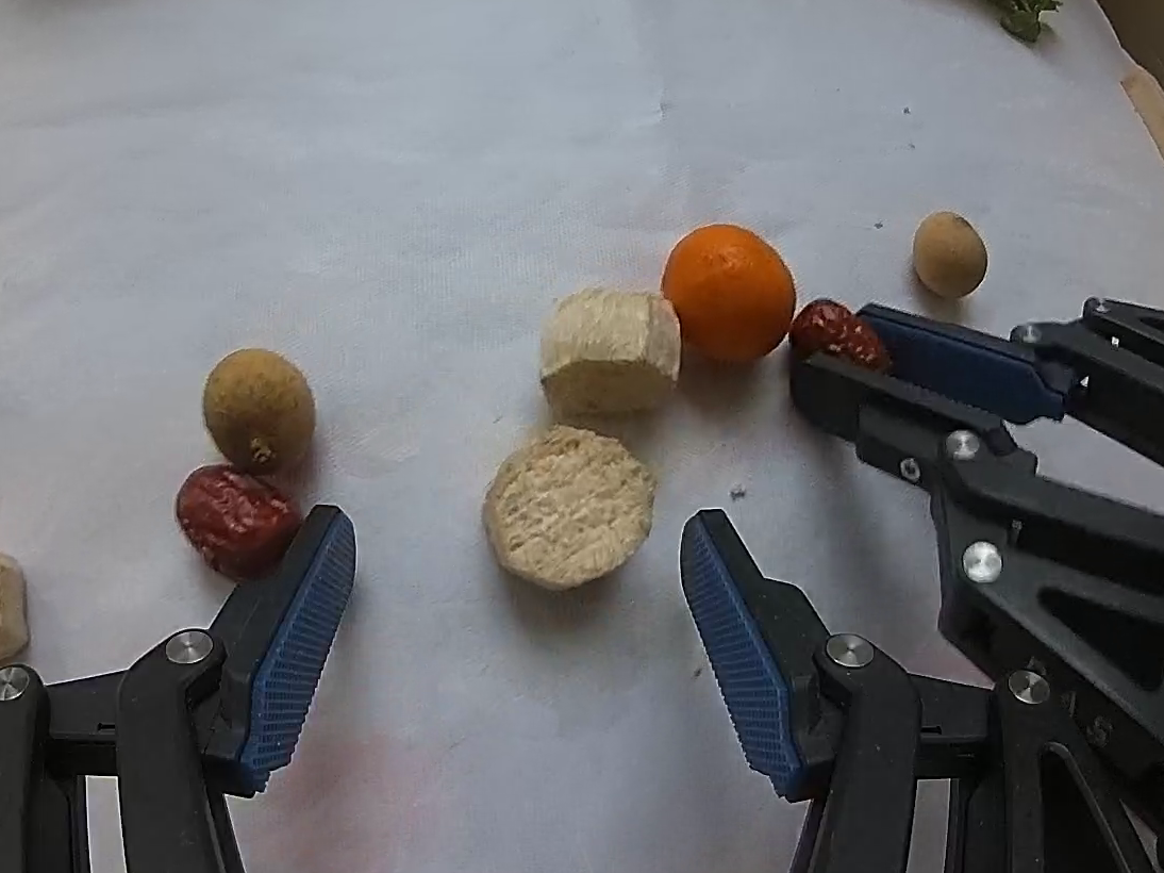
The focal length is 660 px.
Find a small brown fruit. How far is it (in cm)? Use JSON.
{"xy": [260, 412], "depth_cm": 11.6}
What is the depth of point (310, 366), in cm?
14.1
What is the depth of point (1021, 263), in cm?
17.6
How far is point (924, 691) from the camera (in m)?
0.068
